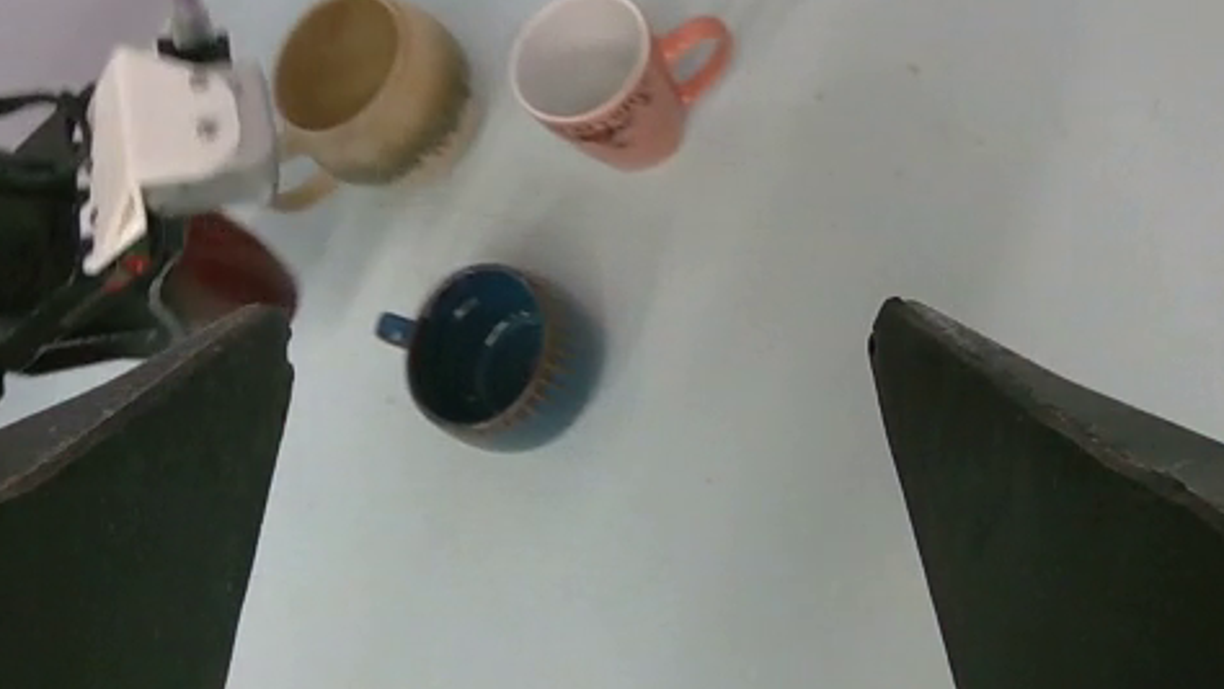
The width across the blue mug works out to 9 cm.
The range from the camera to the blue mug is 52 cm.
